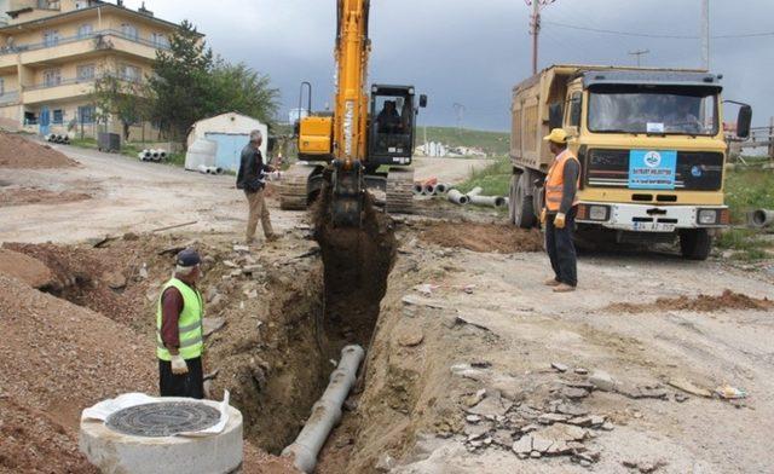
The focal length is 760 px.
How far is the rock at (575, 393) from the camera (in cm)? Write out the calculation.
Endpoints: (561, 393), (589, 394)
True size ≈ 19.8 cm
Apparent size = √((589 − 561)² + (394 − 393)²) = 28 px
Depth = focal length × true size / apparent size = 760 × 19.8 / 28 = 537.4 cm
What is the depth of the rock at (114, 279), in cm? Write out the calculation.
Endpoints: (102, 279), (126, 279)
True size ≈ 32.6 cm
Apparent size = 126 − 102 = 24 px
Depth = focal length × true size / apparent size = 760 × 32.6 / 24 = 1032.3 cm
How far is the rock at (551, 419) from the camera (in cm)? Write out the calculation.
Endpoints: (536, 417), (570, 417)
True size ≈ 22.2 cm
Apparent size = 570 − 536 = 34 px
Depth = focal length × true size / apparent size = 760 × 22.2 / 34 = 496.2 cm
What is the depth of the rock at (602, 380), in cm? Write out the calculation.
Endpoints: (589, 375), (616, 386)
True size ≈ 21.0 cm
Apparent size = √((616 − 589)² + (386 − 375)²) = 29 px
Depth = focal length × true size / apparent size = 760 × 21.0 / 29 = 550.3 cm
